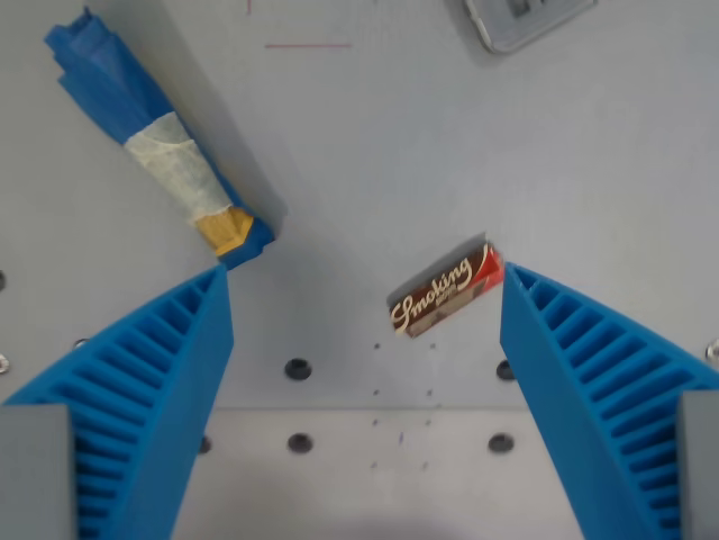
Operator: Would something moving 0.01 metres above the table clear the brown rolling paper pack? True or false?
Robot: False
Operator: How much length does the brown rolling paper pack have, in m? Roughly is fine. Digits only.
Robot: 0.08
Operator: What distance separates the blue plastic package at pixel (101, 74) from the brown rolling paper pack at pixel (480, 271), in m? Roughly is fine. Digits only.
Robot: 0.23
